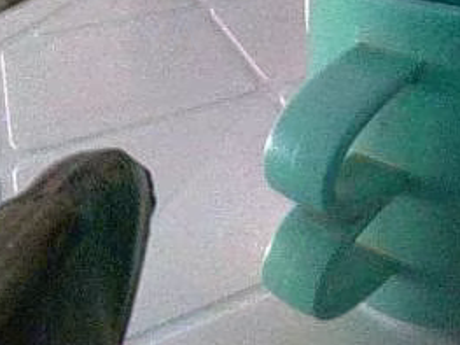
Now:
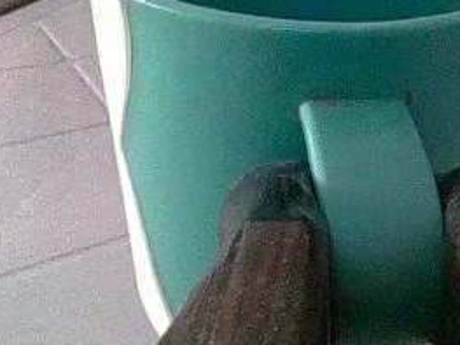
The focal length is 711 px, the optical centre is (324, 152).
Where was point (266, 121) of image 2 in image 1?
moved
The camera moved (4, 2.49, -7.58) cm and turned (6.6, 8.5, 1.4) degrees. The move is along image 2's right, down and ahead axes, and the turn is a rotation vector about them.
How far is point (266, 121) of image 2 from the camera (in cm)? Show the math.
Same point in image 1: it moved, so can't triangulate
Estimated depth ≈ 10.0 cm
